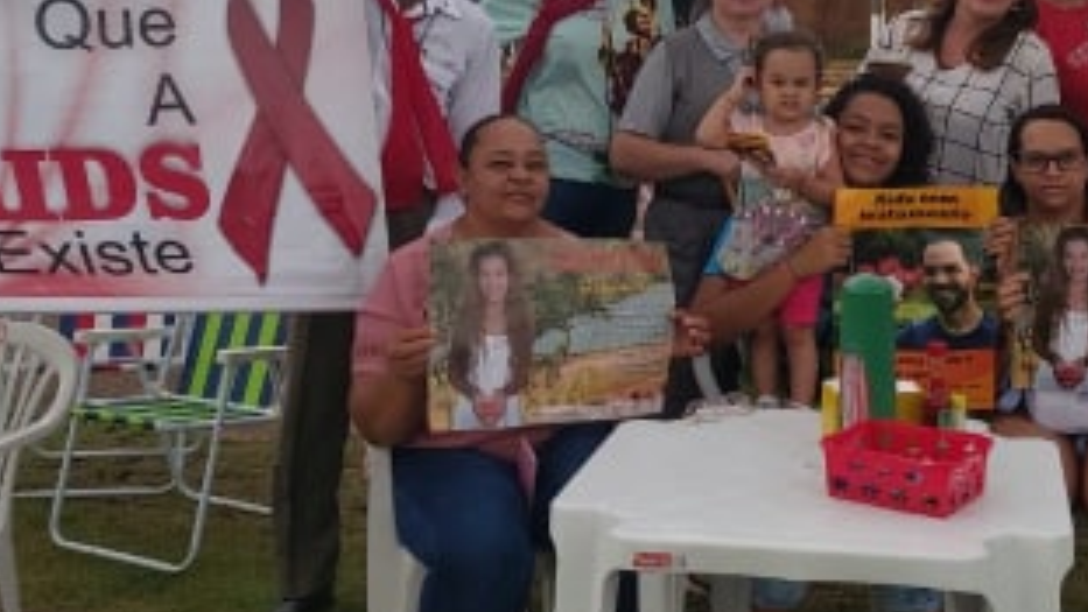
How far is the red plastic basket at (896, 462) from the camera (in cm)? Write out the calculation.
Edge pixels: (822, 455), (986, 480)
Physical span ~ 28.6 cm
Span in the image = sqrt((986 - 822)**2 + (480 - 455)**2) = 166 px
Focal length ~ 1650 px
Depth = focal length * physical span / span in the image = 1650 * 28.6 / 166 = 284.3 cm
